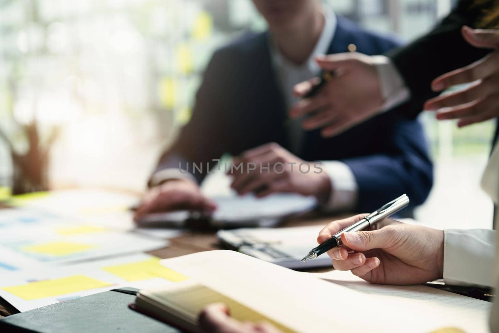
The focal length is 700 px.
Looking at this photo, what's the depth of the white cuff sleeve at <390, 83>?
109.2 cm
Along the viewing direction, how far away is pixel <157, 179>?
124.9 cm
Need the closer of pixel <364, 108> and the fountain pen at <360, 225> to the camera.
the fountain pen at <360, 225>
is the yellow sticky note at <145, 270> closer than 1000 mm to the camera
yes
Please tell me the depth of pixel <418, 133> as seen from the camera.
130.5 cm
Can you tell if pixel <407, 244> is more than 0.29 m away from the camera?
yes
